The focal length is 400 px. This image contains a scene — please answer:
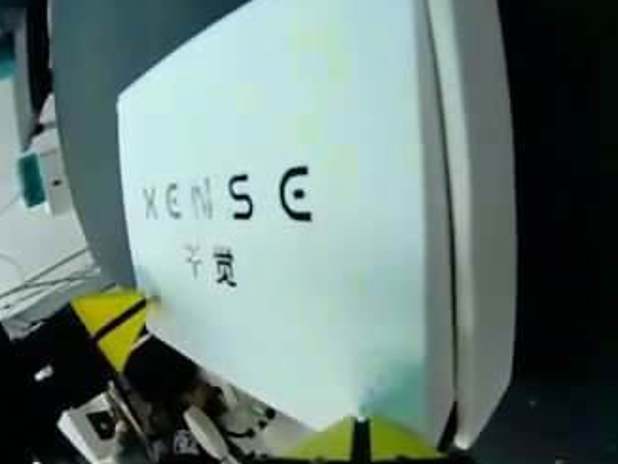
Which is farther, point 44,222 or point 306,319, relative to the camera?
point 44,222

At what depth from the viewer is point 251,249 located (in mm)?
133

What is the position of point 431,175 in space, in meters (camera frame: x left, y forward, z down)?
(-0.026, 0.083, -0.013)

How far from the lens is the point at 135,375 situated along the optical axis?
91.93 inches

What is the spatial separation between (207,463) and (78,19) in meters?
2.813

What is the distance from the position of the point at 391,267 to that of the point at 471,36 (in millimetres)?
59

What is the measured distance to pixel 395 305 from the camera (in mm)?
93

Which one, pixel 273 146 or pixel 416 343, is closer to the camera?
pixel 416 343

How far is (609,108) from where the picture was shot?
8.0 centimetres

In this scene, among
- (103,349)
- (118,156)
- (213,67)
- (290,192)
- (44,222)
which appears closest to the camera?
(290,192)

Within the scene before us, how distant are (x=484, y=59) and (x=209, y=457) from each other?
2886 millimetres

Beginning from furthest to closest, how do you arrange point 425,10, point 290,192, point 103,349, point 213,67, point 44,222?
point 44,222 → point 103,349 → point 213,67 → point 290,192 → point 425,10

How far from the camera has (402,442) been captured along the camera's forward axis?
0.283 ft

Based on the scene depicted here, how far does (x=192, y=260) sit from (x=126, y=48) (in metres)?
0.236

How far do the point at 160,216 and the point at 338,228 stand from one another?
12.0cm

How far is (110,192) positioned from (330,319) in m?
0.397

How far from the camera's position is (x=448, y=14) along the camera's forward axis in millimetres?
74

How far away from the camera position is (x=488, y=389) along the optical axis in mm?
105

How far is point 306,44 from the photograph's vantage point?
10.1 centimetres

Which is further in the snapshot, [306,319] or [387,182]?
[306,319]

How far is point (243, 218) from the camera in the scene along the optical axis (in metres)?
0.132

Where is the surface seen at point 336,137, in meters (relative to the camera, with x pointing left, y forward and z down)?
(-0.007, 0.098, -0.024)

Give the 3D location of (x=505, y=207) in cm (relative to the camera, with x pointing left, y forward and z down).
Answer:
(-5.4, 10.0, -0.8)
